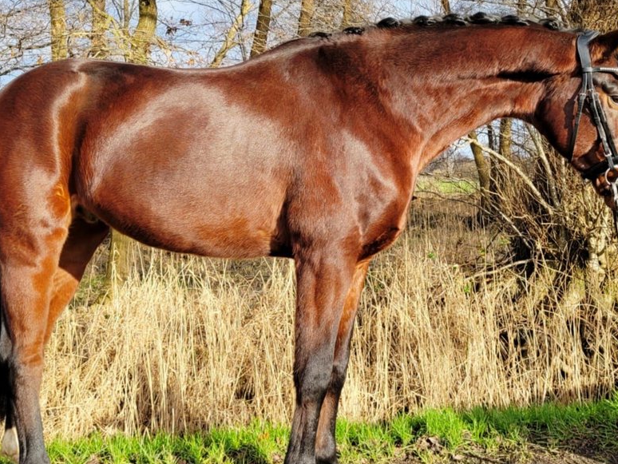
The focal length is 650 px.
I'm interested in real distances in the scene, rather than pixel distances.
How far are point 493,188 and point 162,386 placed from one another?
3.46 metres

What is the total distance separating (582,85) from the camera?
2.94 meters

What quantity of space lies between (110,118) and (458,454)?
2539 millimetres

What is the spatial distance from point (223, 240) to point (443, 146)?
1176mm

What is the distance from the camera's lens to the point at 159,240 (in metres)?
3.13

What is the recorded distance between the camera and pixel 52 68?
323cm

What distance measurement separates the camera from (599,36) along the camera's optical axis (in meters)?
2.98

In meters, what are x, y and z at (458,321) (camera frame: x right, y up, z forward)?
(1.11, -0.66, 4.87)

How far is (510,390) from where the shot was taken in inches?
183

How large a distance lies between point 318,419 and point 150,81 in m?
1.80

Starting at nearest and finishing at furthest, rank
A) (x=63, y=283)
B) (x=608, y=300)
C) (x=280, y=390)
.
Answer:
(x=63, y=283)
(x=280, y=390)
(x=608, y=300)

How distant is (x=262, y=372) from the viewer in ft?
14.7

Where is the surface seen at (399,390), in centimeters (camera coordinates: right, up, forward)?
(65, -113, 469)

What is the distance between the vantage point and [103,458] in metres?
3.56

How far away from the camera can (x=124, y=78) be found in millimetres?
3162

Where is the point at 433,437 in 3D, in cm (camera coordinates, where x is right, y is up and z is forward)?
(70, -116, 374)

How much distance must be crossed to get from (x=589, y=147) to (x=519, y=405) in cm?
226

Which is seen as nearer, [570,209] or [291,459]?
[291,459]

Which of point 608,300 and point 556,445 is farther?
point 608,300

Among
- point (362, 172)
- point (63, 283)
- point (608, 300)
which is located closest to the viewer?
point (362, 172)

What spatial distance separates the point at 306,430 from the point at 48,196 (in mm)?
1625

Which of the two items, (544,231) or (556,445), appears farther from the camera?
(544,231)

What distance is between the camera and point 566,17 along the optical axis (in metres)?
5.40
